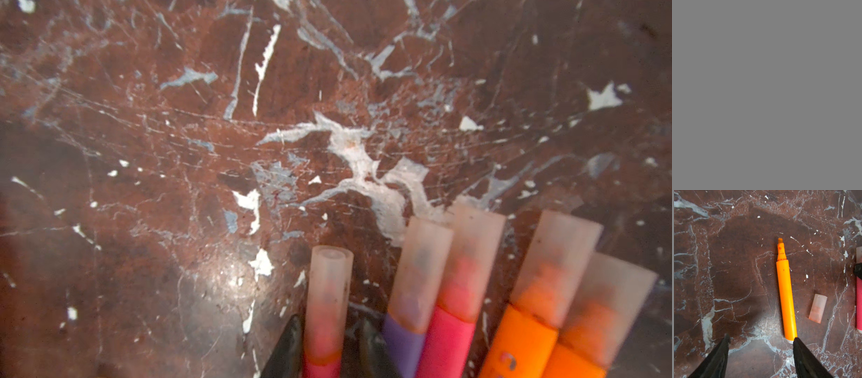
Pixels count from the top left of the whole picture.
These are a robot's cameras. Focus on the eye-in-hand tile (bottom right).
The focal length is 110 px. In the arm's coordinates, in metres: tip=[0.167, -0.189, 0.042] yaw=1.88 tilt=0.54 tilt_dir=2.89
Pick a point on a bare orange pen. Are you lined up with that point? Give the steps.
Bare orange pen: at (785, 296)
Spot straight below the gripper: (750, 327)
Gap right in the image ≈ 0.040 m
Gap up in the image ≈ 0.037 m
Image right, in the arm's axes = (cos(yaw), sin(yaw)) = (cos(1.88), sin(1.88)) = (-0.304, 0.953)
Image up, in the arm's axes = (-sin(yaw), cos(yaw)) = (-0.953, -0.304)
Move = gap right × image right + gap up × image up = 0.040 × (-0.304, 0.953) + 0.037 × (-0.953, -0.304) = (-0.047, 0.027) m
Goal = tip + move = (0.167, -0.189) + (-0.047, 0.027) = (0.120, -0.162) m
Distance to move = √((-0.047)² + 0.027²) = 0.054 m
Lined up (within 0.02 m)? 0.054 ≥ 0.02, so no
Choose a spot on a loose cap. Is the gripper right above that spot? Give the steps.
Loose cap: at (818, 308)
Spot straight below the gripper: (750, 327)
Gap right in the image ≈ 0.091 m
Gap up in the image ≈ 0.018 m
Image right, in the arm's axes = (cos(yaw), sin(yaw)) = (cos(1.88), sin(1.88)) = (-0.304, 0.953)
Image up, in the arm's axes = (-sin(yaw), cos(yaw)) = (-0.953, -0.304)
Move = gap right × image right + gap up × image up = 0.091 × (-0.304, 0.953) + 0.018 × (-0.953, -0.304) = (-0.045, 0.081) m
Goal = tip + move = (0.167, -0.189) + (-0.045, 0.081) = (0.122, -0.108) m
Distance to move = √((-0.045)² + 0.081²) = 0.093 m
Lined up (within 0.02 m)? 0.093 ≥ 0.02, so no
